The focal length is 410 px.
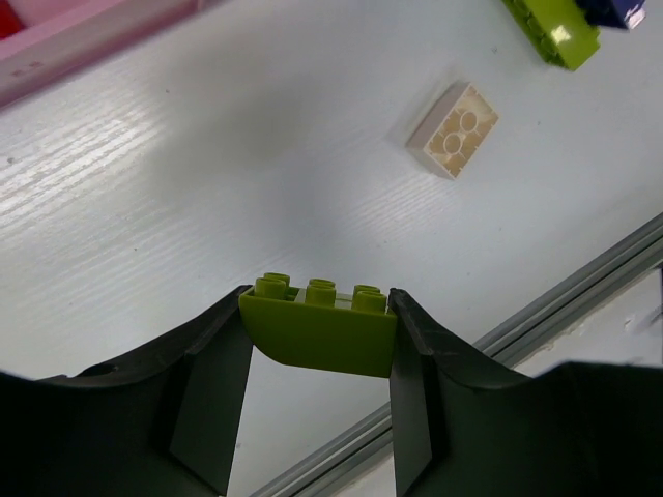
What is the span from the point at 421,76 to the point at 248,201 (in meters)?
0.13

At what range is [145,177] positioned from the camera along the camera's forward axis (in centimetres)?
20.8

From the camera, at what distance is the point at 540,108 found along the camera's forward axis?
27.7cm

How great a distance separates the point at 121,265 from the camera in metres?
0.22

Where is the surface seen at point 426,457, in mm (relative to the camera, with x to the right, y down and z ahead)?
(19, 41, 81)

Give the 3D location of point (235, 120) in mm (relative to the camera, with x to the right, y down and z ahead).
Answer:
(-51, -70, 214)

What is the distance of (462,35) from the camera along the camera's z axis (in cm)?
24.2

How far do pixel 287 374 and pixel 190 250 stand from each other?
0.355ft

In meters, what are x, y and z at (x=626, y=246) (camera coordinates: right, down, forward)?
(0.258, -0.005, 0.352)

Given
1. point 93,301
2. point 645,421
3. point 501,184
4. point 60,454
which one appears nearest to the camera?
point 645,421

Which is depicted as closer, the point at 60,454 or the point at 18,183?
the point at 60,454

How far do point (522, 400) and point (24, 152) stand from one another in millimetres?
227

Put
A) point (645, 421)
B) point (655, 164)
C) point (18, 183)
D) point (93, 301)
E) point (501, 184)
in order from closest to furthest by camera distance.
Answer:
point (645, 421), point (18, 183), point (93, 301), point (501, 184), point (655, 164)

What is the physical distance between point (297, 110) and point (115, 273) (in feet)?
0.44

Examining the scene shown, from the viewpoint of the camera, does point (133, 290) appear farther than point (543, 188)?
No

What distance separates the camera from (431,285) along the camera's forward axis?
0.29 metres

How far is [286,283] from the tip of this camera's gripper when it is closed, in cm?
1.8

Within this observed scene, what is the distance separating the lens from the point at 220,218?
0.23 metres

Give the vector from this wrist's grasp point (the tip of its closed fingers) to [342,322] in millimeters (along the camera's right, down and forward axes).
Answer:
(9, 4, -31)

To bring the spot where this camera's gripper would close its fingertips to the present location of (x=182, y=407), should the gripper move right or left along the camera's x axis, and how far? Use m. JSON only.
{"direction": "left", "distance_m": 0.025}

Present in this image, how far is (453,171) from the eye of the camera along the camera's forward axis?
0.24 m

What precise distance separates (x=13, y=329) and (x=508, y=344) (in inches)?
13.38

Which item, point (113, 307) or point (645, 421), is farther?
point (113, 307)

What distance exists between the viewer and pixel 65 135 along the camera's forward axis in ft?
0.63

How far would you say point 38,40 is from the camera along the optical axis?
11.9 centimetres

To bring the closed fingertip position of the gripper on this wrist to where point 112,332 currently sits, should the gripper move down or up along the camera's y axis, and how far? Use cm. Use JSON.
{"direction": "down", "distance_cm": 2.9}

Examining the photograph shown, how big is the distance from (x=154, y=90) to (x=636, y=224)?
0.39 m
